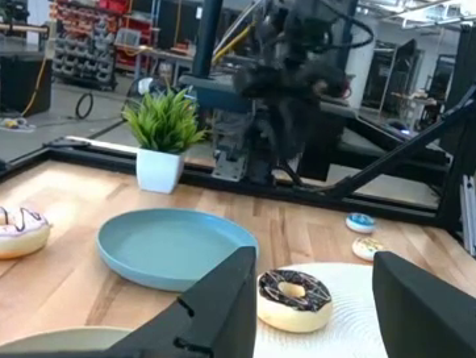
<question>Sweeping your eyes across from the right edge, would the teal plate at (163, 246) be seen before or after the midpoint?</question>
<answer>after</answer>
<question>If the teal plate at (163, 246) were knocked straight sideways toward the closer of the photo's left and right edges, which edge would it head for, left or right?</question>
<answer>left</answer>
